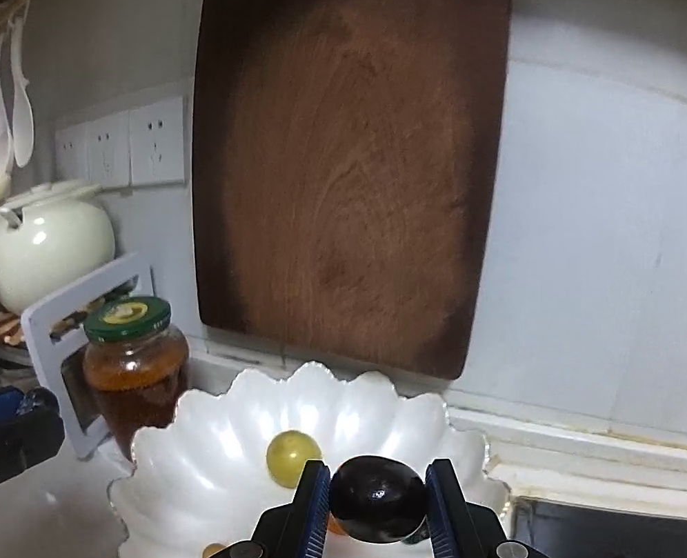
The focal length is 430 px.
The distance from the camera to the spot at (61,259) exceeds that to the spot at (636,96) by 0.109 meters.
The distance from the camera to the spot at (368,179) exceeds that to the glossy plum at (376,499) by 0.220 meters.
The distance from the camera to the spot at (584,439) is 0.332 meters.
